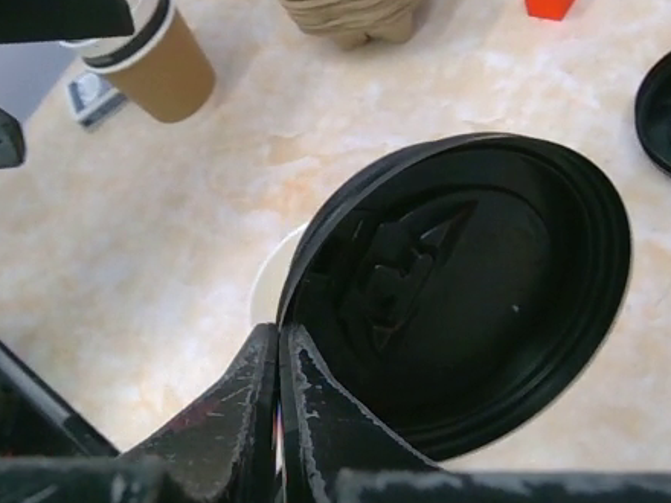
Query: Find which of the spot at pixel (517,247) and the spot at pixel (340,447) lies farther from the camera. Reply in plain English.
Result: Comparing the spot at pixel (340,447) and the spot at pixel (517,247), the more distant object is the spot at pixel (517,247).
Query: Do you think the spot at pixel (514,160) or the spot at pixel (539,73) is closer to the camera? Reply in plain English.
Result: Depth-wise, of the spot at pixel (514,160) and the spot at pixel (539,73), the nearer is the spot at pixel (514,160).
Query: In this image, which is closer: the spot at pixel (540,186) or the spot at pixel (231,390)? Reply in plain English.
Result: In the comparison between the spot at pixel (540,186) and the spot at pixel (231,390), the closer to the camera is the spot at pixel (231,390).
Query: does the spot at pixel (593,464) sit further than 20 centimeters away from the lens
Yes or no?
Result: yes
